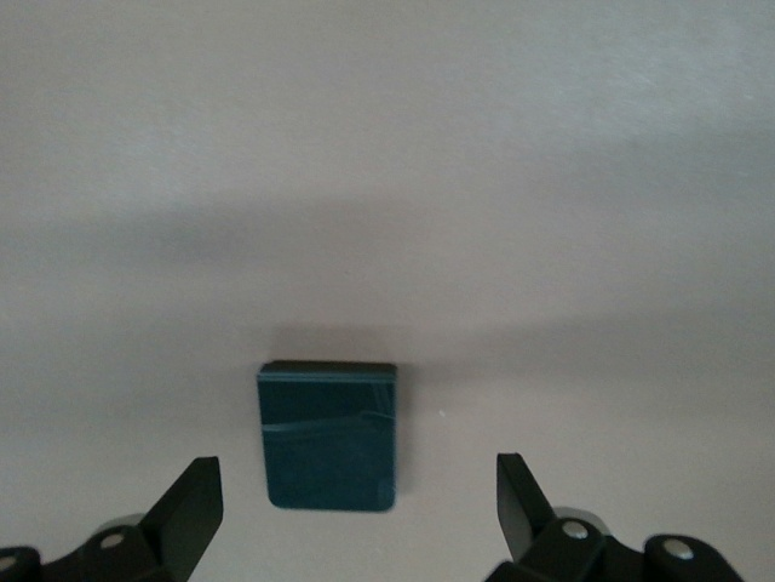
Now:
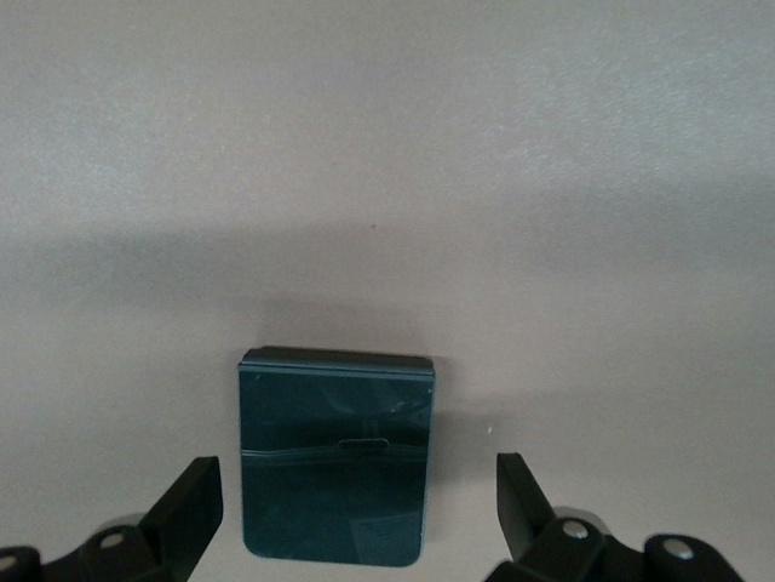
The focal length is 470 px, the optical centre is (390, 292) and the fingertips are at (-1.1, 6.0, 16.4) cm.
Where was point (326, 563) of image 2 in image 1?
[329, 511]
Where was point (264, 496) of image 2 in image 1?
[281, 464]
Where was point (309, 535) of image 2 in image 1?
[315, 491]
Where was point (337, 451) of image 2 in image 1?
[335, 424]
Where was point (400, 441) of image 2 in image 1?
[377, 420]
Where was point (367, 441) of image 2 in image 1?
[354, 421]
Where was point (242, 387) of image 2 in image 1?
[260, 391]
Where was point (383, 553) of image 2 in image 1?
[369, 503]
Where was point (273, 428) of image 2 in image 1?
[285, 416]
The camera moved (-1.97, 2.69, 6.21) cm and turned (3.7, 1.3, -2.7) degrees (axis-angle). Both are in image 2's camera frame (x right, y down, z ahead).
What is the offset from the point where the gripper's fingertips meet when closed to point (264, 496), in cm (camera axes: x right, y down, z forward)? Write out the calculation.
In image 1: (281, 464)
Lens distortion: small
Corrected for the turn = (281, 464) rotated by (-3.7, -1.3, 2.7) degrees = (258, 495)
Shift in x = 258 − 264 = -6 px, too small to triangulate
Estimated depth ≈ 17.4 cm
Right of the camera = (x − centre x) × depth ÷ focal length = (264 − 390) × 17.4 ÷ 470 = -4.7 cm
Down from the camera = (y − centre y) × depth ÷ focal length = (496 − 292) × 17.4 ÷ 470 = 7.6 cm
From the fingertips = (right, down, depth) − fingertips = (-4.7, 7.6, 17.4) − (-1.1, 6.0, 16.4) = (-3.6, 1.6, 1.0) cm
If I closed now, would that point be between the fingertips? maybe
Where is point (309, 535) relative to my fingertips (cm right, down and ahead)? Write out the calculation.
In image 1: (315, 491)
Lens distortion: small
Corrected for the turn = (315, 491) rotated by (-3.7, -1.3, 2.7) degrees = (291, 525)
Shift in x = 291 − 309 = -18 px
Pixels from centre = 291 − 390 = -99 px
Depth = (focal length × move right − pixels from centre × move ahead) ÷ shift = (470 × (-1.97) − (-99) × 6.21) ÷ (-18) = (-925.9 − (-614.79)) ÷ (-18) = -311.11 ÷ (-18) = 17.3 cm
Right of the camera = (x − centre x) × depth ÷ focal length = (309 − 390) × 17.3 ÷ 470 = -3.0 cm
Down from the camera = (y − centre y) × depth ÷ focal length = (535 − 292) × 17.3 ÷ 470 = 8.9 cm
From the fingertips = (right, down, depth) − fingertips = (-3.0, 8.9, 17.3) − (-1.1, 6.0, 16.4) = (-1.9, 2.9, 0.9) cm
If I closed now, would that point be between the fingertips? no
